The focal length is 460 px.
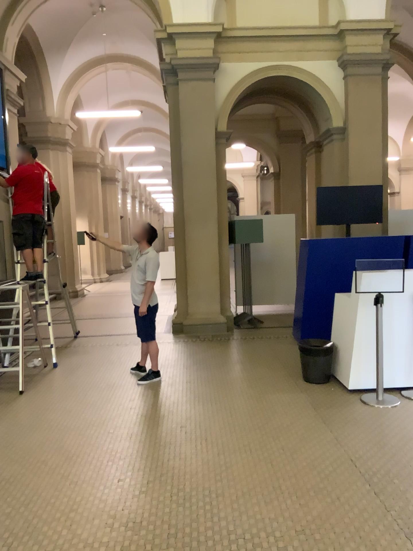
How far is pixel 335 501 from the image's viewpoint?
2.66 m

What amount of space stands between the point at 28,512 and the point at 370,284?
133 inches

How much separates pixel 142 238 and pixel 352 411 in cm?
264

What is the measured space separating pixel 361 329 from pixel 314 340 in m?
0.68

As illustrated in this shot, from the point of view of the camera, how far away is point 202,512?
103 inches

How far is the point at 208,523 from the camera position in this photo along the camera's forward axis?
251 cm

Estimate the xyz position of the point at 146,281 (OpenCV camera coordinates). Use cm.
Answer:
(-65, 9, 488)

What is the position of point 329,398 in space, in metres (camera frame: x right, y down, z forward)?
(1.14, 1.16, 4.31)

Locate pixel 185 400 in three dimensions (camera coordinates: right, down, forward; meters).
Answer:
(-0.21, 1.20, 4.36)

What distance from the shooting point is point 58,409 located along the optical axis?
423cm

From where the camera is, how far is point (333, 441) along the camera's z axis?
341 centimetres

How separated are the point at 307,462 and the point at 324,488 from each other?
0.31 m

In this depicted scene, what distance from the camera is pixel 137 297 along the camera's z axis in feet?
16.2

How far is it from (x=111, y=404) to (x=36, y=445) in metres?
0.90

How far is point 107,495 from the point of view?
281cm

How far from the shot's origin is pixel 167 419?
12.9 ft

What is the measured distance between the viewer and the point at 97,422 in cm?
392
